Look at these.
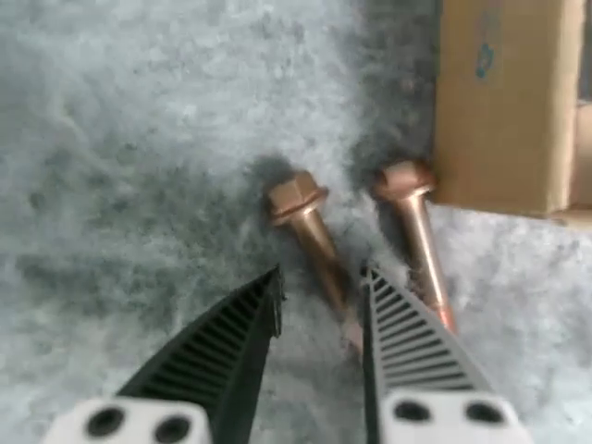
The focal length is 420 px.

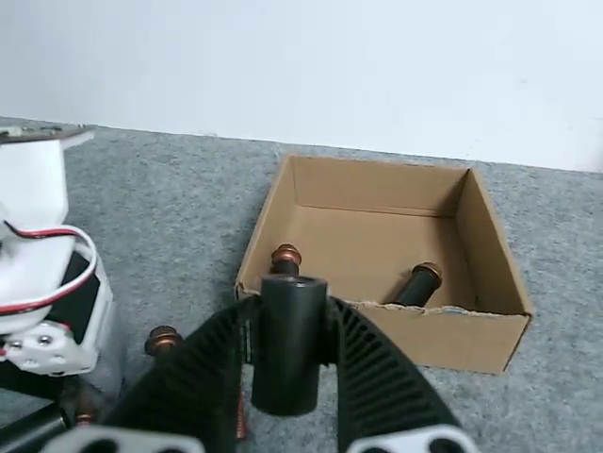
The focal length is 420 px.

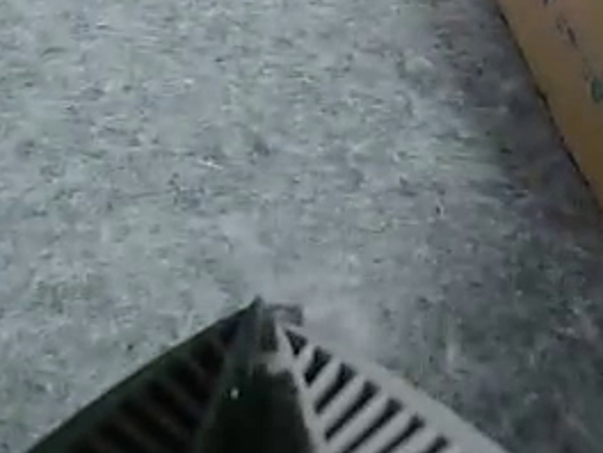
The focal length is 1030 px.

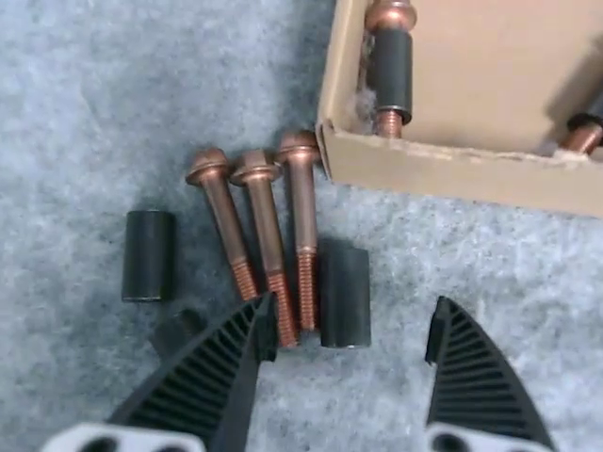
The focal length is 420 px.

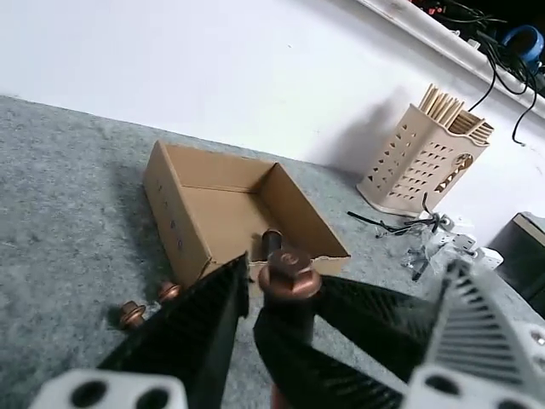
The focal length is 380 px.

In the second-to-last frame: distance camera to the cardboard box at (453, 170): 13.6 centimetres
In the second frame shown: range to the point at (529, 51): 39.1 centimetres
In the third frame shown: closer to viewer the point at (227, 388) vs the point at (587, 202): the point at (227, 388)
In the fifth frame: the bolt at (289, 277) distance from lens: 12.5 centimetres
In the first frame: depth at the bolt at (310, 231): 12.2 centimetres
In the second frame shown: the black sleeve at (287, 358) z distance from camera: 11.6 centimetres
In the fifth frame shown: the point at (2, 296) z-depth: 23.4 centimetres
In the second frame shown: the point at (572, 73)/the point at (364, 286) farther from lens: the point at (572, 73)
